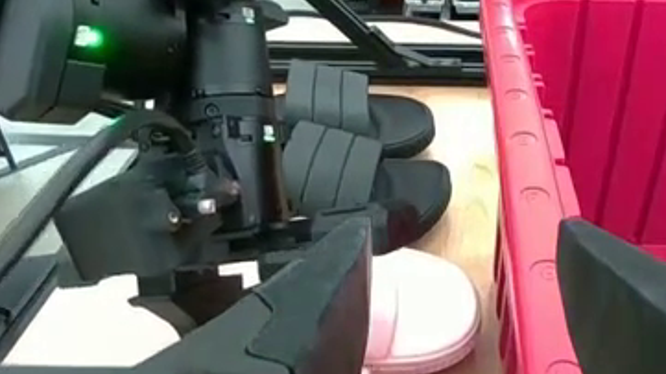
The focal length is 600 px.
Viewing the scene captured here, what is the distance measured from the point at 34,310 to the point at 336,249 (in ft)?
1.373

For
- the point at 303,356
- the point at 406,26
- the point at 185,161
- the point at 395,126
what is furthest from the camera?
the point at 406,26

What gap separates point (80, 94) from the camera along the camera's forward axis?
0.787ft

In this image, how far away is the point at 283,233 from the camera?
280 millimetres

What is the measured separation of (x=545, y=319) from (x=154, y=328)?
0.320 metres

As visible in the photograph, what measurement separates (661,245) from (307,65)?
0.343 m

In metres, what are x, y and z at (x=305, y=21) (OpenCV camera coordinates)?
(-0.034, -0.211, 0.752)

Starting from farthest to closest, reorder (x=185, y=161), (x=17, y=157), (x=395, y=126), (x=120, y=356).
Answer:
(x=17, y=157)
(x=395, y=126)
(x=120, y=356)
(x=185, y=161)

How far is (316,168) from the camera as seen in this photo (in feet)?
1.488

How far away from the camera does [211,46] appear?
273mm

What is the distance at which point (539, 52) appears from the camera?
342 millimetres

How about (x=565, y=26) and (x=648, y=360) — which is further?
(x=565, y=26)

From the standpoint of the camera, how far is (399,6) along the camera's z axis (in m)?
2.501

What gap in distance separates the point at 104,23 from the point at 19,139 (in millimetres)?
2224

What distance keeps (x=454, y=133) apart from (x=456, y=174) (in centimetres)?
6.5

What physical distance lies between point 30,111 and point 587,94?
0.977 feet

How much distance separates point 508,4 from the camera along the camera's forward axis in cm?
30.5

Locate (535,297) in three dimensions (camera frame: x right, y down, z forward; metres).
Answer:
(0.052, 0.028, 0.150)

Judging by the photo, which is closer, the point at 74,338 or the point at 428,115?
the point at 74,338

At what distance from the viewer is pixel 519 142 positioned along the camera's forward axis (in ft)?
0.666

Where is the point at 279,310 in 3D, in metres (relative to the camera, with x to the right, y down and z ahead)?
(-0.006, 0.014, 0.071)

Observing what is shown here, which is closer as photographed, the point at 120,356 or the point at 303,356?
the point at 303,356

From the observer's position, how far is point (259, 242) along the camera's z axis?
280 mm
